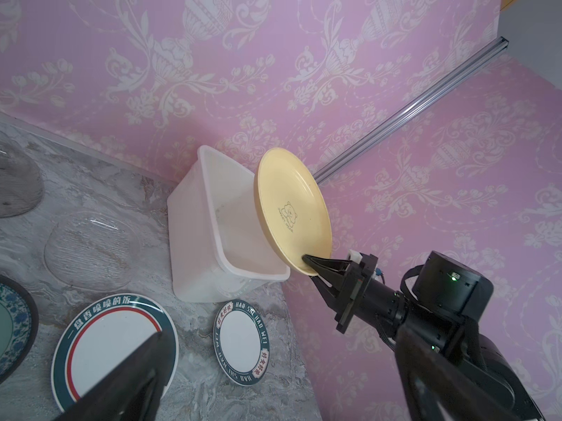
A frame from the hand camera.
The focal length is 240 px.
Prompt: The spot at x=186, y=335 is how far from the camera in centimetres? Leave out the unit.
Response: 49.7

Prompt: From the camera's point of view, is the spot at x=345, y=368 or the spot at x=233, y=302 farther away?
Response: spot at x=345, y=368

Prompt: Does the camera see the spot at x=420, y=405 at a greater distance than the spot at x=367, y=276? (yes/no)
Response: No

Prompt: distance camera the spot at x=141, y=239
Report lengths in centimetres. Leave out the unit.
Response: 52.9

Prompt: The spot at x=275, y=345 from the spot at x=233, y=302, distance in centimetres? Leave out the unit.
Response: 18.3

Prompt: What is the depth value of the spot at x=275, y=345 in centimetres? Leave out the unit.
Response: 68.1

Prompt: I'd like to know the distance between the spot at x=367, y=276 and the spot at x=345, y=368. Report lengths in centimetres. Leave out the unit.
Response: 56.6

